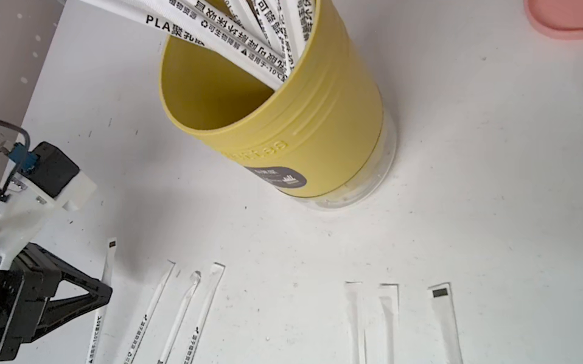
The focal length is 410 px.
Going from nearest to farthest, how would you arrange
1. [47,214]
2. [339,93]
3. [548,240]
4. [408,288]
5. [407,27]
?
[339,93], [548,240], [408,288], [47,214], [407,27]

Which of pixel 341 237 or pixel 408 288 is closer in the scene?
pixel 408 288

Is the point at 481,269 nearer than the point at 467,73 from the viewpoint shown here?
Yes

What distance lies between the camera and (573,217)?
0.262m

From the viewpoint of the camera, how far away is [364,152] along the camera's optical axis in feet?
0.958

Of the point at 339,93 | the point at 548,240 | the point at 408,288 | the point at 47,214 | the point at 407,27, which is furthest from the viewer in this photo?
the point at 407,27

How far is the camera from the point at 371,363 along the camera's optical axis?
29.4cm

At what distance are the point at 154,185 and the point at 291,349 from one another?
24.9 centimetres

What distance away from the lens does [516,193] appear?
28.4cm

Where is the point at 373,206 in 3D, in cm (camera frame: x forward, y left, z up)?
(33.5, -6.9, -2.0)

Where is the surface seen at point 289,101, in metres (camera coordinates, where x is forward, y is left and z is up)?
(0.217, 0.000, 0.038)

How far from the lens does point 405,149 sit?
337mm

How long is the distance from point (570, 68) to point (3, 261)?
43.9 cm

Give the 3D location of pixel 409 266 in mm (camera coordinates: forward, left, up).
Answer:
(304, -90, -60)

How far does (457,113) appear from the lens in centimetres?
32.5

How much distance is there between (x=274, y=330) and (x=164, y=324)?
0.421ft

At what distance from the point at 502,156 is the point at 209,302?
0.906 ft

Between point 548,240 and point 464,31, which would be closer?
point 548,240

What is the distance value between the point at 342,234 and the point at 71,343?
34.2 cm

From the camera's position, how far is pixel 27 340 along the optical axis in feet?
1.022

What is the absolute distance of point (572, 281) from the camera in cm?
25.1

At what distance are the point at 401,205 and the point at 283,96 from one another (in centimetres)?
15.4

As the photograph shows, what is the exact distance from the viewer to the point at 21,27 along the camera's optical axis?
75.8cm
